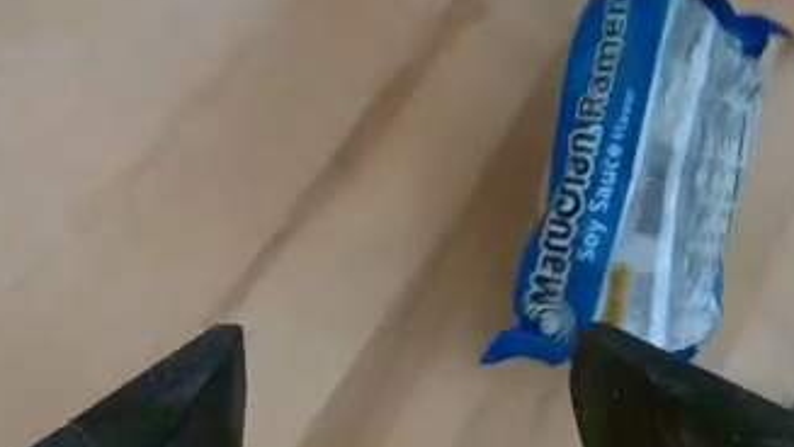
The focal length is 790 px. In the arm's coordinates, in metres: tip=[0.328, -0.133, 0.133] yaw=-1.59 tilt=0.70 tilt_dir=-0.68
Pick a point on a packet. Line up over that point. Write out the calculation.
Packet: pixel (661, 88)
Going straight down, the gripper lands at: (161, 375)
Offset right in the picture: about 0.132 m
Offset up in the picture: about 0.086 m
Picture right, in the arm's axes = (cos(yaw), sin(yaw)) = (cos(-1.59), sin(-1.59)) = (-0.019, -1.000)
Picture up, in the arm's axes = (-sin(yaw), cos(yaw)) = (1.000, -0.019)
Move = offset right * picture right + offset up * picture up = 0.132 * (-0.019, -1.000) + 0.086 * (1.000, -0.019) = (0.083, -0.134) m
Target = tip + move = (0.328, -0.133) + (0.083, -0.134) = (0.411, -0.267) m
Length of the move = sqrt(0.083^2 + (-0.134)^2) = 0.158 m
Already lined up (within 0.02 m)? 0.158 >= 0.02, so no
